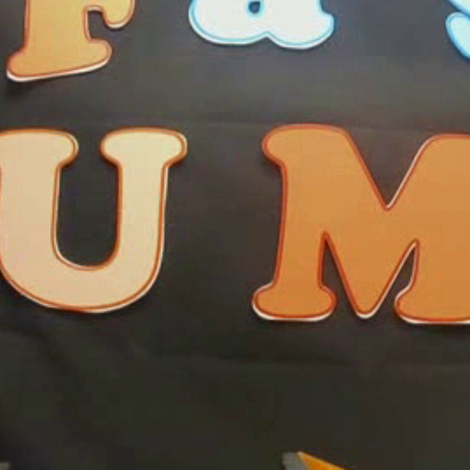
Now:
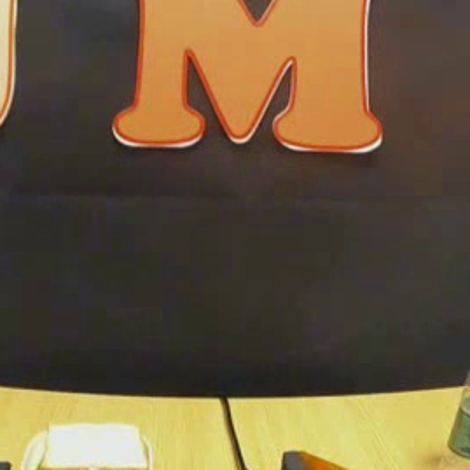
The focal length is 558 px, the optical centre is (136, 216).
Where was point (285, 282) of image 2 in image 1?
[395, 436]
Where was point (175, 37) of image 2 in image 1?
[314, 220]
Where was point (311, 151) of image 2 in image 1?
[427, 323]
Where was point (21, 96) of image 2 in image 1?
[167, 267]
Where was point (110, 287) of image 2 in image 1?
[239, 439]
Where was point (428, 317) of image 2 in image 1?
out of view
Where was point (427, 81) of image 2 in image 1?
out of view
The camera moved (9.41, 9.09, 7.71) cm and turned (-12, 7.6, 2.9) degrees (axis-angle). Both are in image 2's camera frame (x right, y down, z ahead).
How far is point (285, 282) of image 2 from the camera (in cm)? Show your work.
Match in image 1: (395, 436)
Lens distortion: too large to triangulate
Depth: about 72.4 cm
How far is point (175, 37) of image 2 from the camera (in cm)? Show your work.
Match in image 1: (314, 220)
Lens distortion: too large to triangulate
Depth: about 68.3 cm
